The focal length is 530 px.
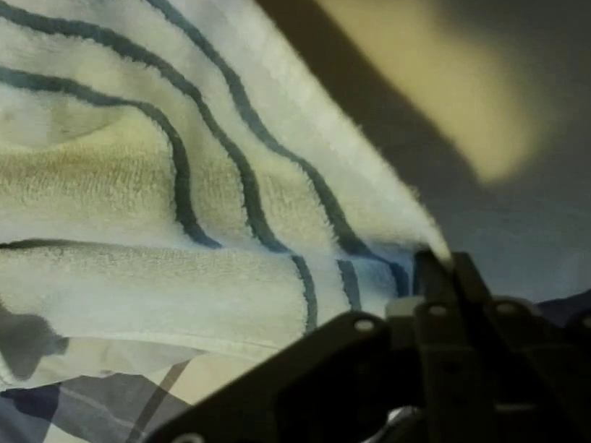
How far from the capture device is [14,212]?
0.781 ft

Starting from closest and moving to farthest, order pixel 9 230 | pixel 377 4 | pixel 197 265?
1. pixel 377 4
2. pixel 197 265
3. pixel 9 230

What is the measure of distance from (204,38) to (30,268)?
136mm

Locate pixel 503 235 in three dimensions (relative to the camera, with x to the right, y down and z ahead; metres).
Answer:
(0.098, 0.007, 0.242)

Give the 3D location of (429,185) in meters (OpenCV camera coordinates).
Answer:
(0.060, -0.016, 0.232)

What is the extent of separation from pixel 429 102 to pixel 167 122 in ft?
0.345

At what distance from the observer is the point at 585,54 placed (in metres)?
0.191

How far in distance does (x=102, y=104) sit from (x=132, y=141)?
23 mm

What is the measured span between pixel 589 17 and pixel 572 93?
28 millimetres

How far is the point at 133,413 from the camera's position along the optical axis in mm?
486

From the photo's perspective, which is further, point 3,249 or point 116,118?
point 3,249

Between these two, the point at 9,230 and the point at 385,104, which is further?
the point at 9,230

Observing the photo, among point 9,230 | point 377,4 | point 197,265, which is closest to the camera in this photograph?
point 377,4

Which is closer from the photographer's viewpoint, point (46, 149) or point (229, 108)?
point (229, 108)

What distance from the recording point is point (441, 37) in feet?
0.650

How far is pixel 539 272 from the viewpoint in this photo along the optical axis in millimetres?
256

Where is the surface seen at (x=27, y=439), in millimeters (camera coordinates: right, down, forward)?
(-260, 215, 552)

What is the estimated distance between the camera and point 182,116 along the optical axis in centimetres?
21.3

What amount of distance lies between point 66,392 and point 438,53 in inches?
17.78

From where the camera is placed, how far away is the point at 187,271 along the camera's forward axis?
0.731ft

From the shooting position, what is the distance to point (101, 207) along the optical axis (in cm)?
21.8

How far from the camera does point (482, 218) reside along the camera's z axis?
0.778ft

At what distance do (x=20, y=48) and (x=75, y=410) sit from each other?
0.383 metres
